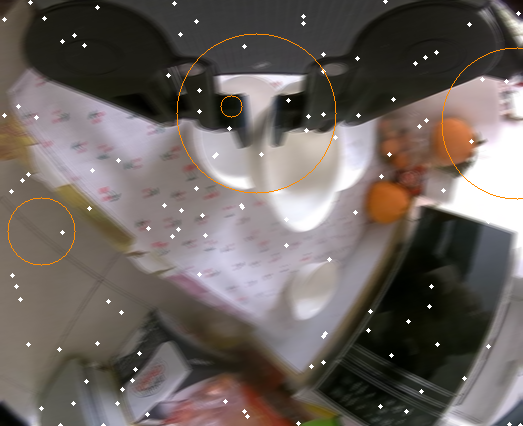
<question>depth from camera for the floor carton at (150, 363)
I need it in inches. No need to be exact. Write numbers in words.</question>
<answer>Seventeen inches.</answer>
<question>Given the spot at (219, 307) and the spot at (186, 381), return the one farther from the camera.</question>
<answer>The spot at (186, 381).</answer>
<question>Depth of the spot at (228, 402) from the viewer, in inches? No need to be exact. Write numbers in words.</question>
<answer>Sixteen inches.</answer>
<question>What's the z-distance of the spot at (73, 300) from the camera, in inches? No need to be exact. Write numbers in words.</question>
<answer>Seventeen inches.</answer>
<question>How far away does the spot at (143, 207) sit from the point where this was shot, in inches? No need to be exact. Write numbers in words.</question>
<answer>Nine inches.</answer>
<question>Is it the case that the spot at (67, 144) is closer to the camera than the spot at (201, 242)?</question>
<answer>Yes.</answer>
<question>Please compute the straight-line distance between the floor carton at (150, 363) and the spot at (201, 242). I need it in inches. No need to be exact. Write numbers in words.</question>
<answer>Seventeen inches.</answer>
